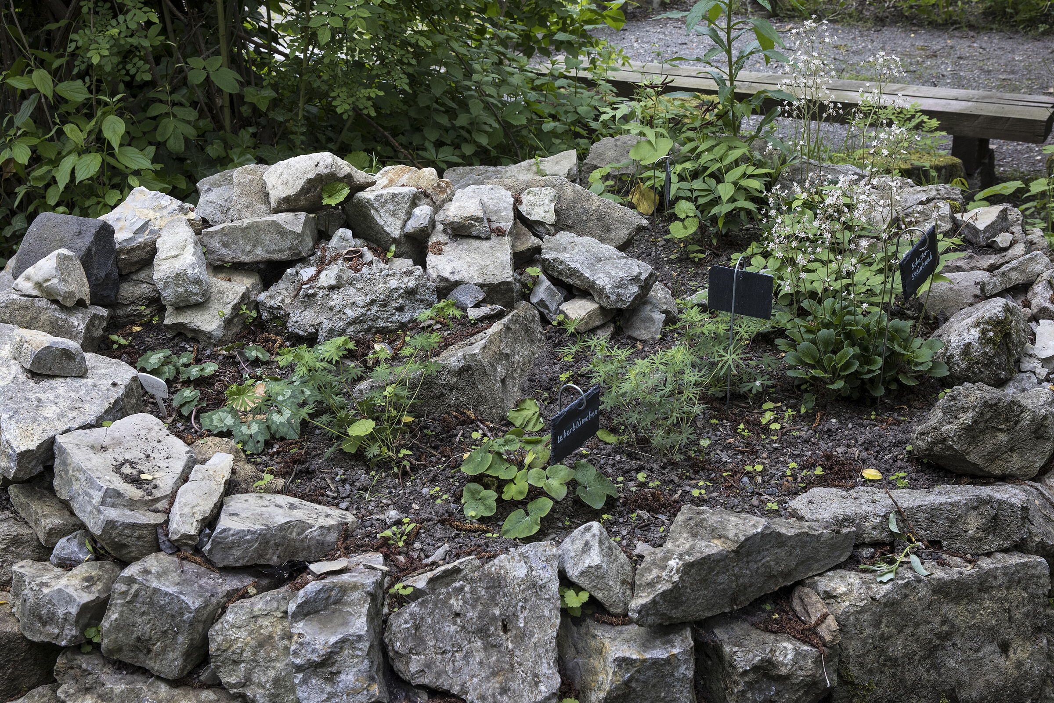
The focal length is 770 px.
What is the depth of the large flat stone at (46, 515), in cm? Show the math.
Edge pixels: (10, 485), (55, 544)
Physical size ≈ 29.0 cm
Apparent size = √((55 − 10)² + (544 − 485)²) = 74 px
Distance = focal length × physical size / apparent size = 770 × 29.0 / 74 = 301.8 cm
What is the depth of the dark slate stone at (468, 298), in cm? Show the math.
Edge pixels: (455, 306), (478, 286)
Physical size ≈ 15.9 cm
Apparent size = √((478 − 455)² + (306 − 286)²) = 30 px
Distance = focal length × physical size / apparent size = 770 × 15.9 / 30 = 408.1 cm
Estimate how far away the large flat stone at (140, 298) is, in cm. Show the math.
Edge pixels: (128, 274), (140, 321)
Physical size ≈ 25.9 cm
Apparent size = √((140 − 128)² + (321 − 274)²) = 49 px
Distance = focal length × physical size / apparent size = 770 × 25.9 / 49 = 407.0 cm
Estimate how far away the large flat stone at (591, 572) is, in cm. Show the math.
Edge pixels: (566, 538), (627, 613)
Physical size ≈ 32.2 cm
Apparent size = √((627 − 566)² + (613 − 538)²) = 97 px
Distance = focal length × physical size / apparent size = 770 × 32.2 / 97 = 255.6 cm
